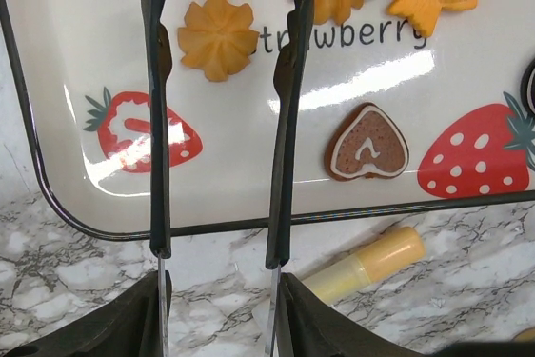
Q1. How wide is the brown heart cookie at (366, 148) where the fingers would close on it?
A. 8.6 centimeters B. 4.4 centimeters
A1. B. 4.4 centimeters

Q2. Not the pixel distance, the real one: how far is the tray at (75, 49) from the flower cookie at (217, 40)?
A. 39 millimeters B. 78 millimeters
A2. B. 78 millimeters

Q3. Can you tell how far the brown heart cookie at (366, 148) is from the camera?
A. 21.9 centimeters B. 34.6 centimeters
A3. A. 21.9 centimeters

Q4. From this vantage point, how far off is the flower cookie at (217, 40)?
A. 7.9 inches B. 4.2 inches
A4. A. 7.9 inches

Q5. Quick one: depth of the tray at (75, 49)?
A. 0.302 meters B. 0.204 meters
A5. B. 0.204 meters

